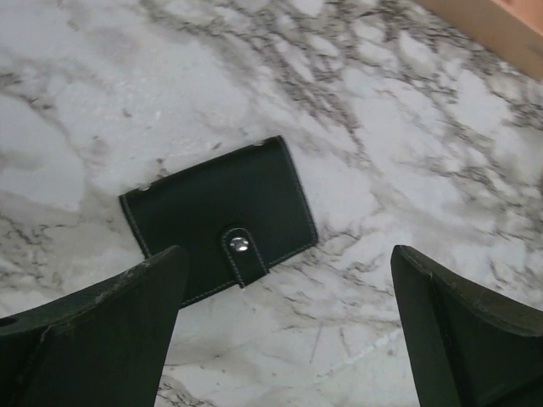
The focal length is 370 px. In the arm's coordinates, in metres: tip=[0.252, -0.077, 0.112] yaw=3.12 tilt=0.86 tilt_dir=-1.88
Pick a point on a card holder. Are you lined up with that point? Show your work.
Card holder: pixel (224, 209)
Where the gripper would land if lowered vertically: (253, 230)
Error right in the picture: about -0.017 m
Error up in the picture: about 0.014 m
Picture right, in the arm's axes = (cos(yaw), sin(yaw)) = (cos(3.12), sin(3.12)) = (-1.000, 0.022)
Picture up, in the arm's axes = (-sin(yaw), cos(yaw)) = (-0.022, -1.000)
Move = error right * picture right + error up * picture up = -0.017 * (-1.000, 0.022) + 0.014 * (-0.022, -1.000) = (0.017, -0.014) m
Target = tip + move = (0.252, -0.077) + (0.017, -0.014) = (0.269, -0.091) m
Distance to move = sqrt(0.017^2 + (-0.014)^2) = 0.022 m
Lined up (within 0.02 m)? 0.022 >= 0.02, so no
